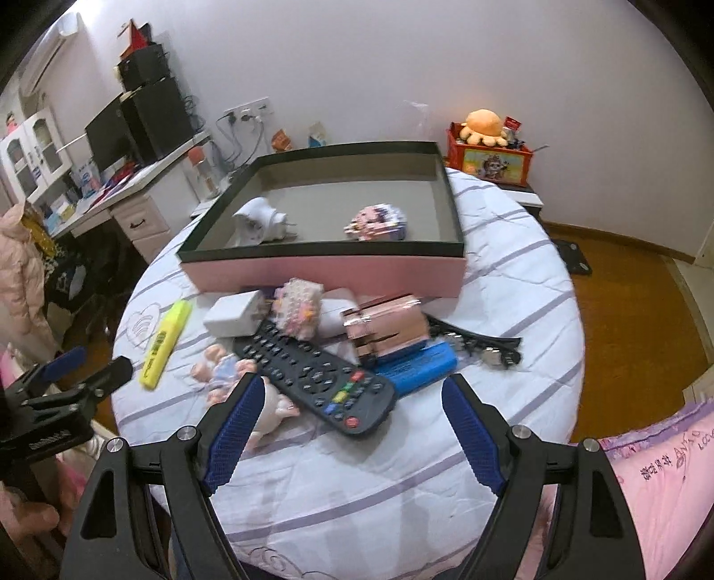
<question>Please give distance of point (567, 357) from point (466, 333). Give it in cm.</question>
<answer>9.6 centimeters.</answer>
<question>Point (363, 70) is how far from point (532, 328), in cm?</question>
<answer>114.3 centimeters.</answer>
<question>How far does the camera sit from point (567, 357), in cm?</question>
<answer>17.4 centimeters.</answer>
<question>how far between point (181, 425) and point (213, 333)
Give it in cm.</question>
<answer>8.9 centimeters.</answer>
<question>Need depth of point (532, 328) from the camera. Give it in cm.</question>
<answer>19.5 centimeters.</answer>
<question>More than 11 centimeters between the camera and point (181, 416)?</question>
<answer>Yep.</answer>
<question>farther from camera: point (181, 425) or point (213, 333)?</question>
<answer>Point (213, 333).</answer>
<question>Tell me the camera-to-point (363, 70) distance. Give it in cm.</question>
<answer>80.5 centimeters.</answer>
